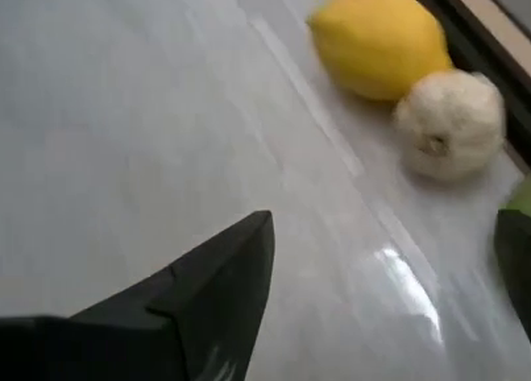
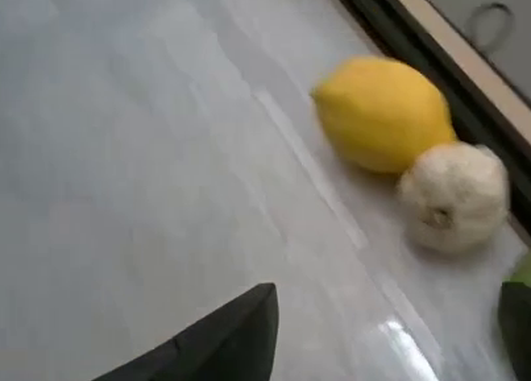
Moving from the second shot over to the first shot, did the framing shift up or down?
Down
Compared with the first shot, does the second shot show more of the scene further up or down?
Up
